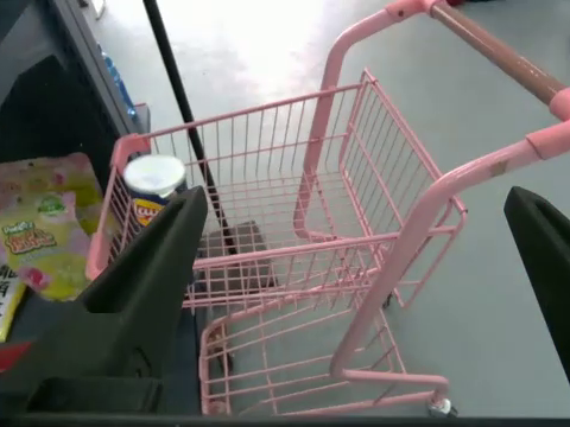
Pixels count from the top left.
<question>If I tell someone to run a cable straight from the camera to one object, which needs more cable, the lid or the wheel?</question>
<answer>the wheel</answer>
<question>Which way, right or left, would the wheel travel in the picture if someone kicked it straight at the lid?</question>
<answer>left</answer>
<question>If the photo were rotated 90 degrees clockwise, would the wheel appear below or above the lid?</question>
<answer>below</answer>
<question>If the camera may only move in a straight line, which of the wheel or the lid is the longer trip to bump?</question>
<answer>the wheel</answer>
